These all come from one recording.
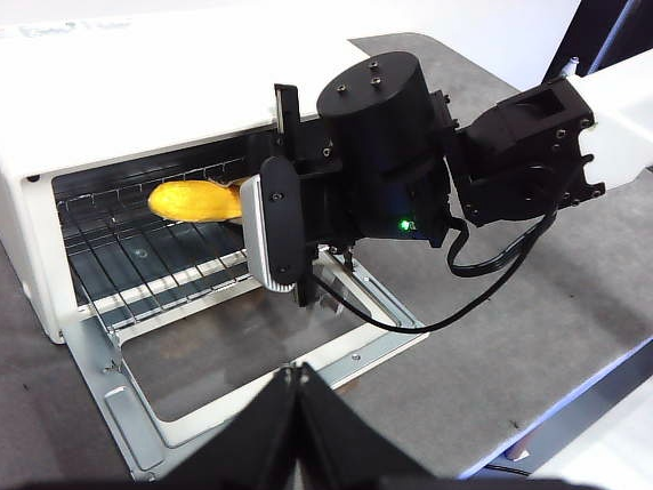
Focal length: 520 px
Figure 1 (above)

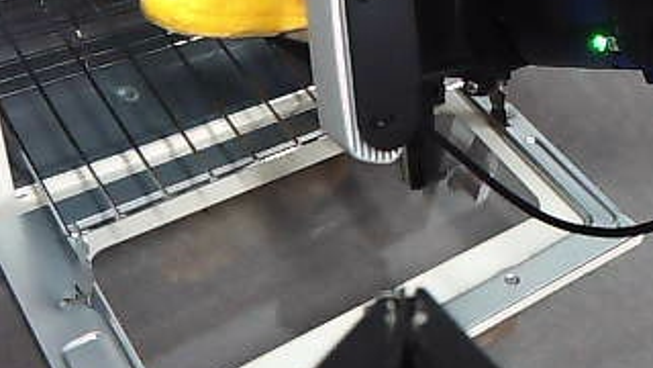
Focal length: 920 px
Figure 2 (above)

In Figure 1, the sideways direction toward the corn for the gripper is left.
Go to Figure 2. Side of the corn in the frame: left.
